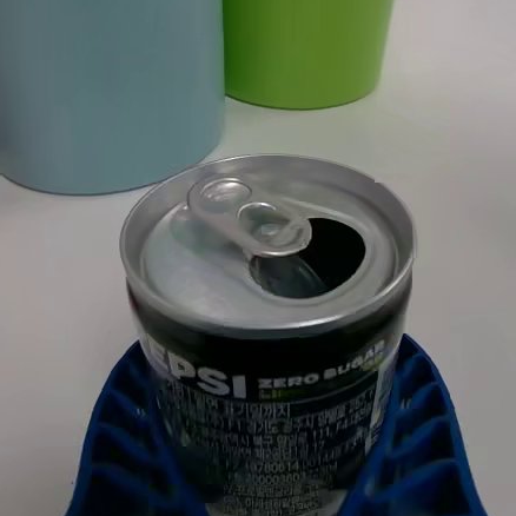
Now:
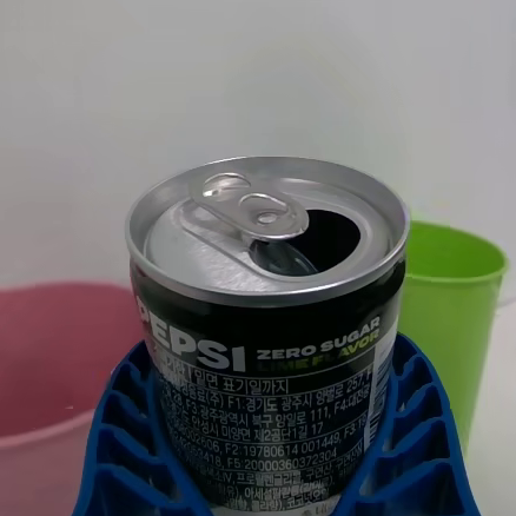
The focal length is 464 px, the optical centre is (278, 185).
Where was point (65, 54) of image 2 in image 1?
out of view
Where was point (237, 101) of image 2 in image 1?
out of view
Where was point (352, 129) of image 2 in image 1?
out of view
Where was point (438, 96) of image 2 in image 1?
out of view
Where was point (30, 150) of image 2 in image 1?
out of view
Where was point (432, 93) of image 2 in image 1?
out of view
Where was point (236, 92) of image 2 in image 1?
out of view
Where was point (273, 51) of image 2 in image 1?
out of view
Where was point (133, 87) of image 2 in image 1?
out of view
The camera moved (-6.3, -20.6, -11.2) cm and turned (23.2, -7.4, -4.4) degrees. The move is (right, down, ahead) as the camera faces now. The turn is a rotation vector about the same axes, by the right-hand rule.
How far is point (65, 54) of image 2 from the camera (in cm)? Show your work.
Same point in image 1: out of view, so can't triangulate
Depth ≈ 33.9 cm
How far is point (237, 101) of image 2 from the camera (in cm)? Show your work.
Same point in image 1: out of view, so can't triangulate
Depth ≈ 41.9 cm
